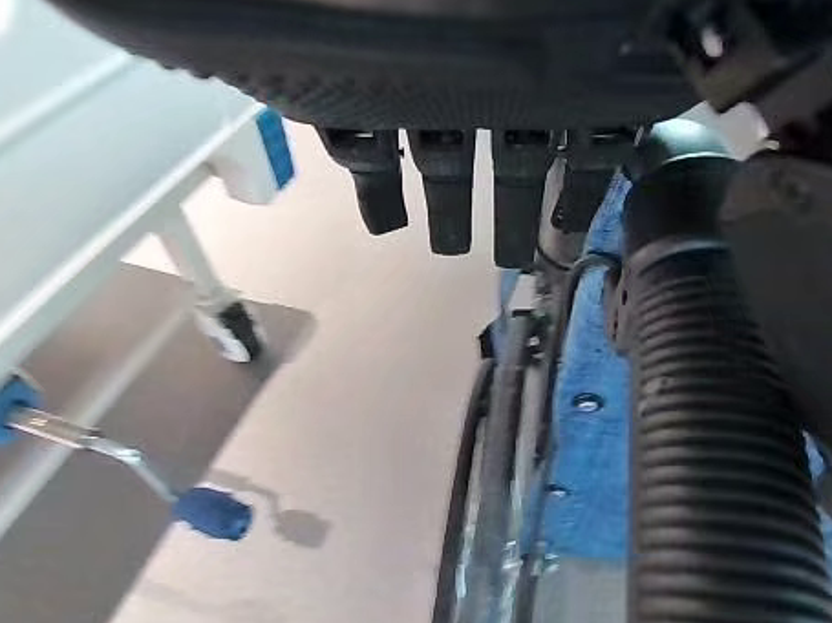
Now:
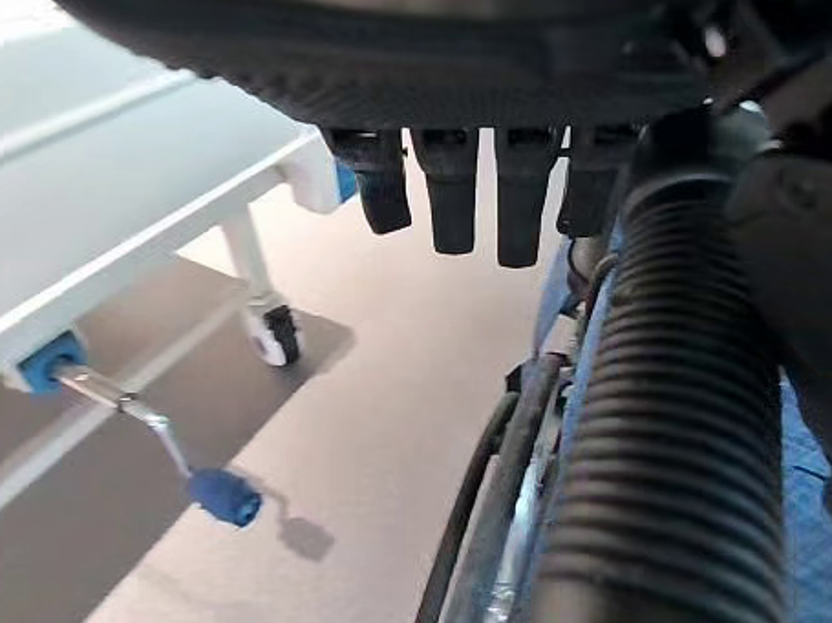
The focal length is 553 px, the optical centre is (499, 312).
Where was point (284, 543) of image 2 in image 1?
[280, 536]
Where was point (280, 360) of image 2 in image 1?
[243, 357]
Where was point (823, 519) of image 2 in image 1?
hidden
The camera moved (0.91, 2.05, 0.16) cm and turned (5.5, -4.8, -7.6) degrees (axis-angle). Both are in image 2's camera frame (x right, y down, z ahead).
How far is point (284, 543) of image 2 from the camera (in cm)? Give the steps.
In image 1: (280, 536)
Lens distortion: small
Corrected for the turn = (280, 536) rotated by (-5.5, 4.8, 7.6) degrees = (293, 563)
Disparity in y = 563 - 543 = 20 px
Pixels from centre = 563 - 312 = 251 px
Depth = (focal length × move down - pixels from centre × move ahead) / disparity = (553 × 2.05 - 251 × 0.16) / 20 = (1133.65 - 40.16) / 20 = 1093.49 / 20 = 54.7 cm
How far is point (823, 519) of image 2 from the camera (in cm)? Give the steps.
In image 1: hidden, so can't triangulate
Depth ≈ 15.6 cm
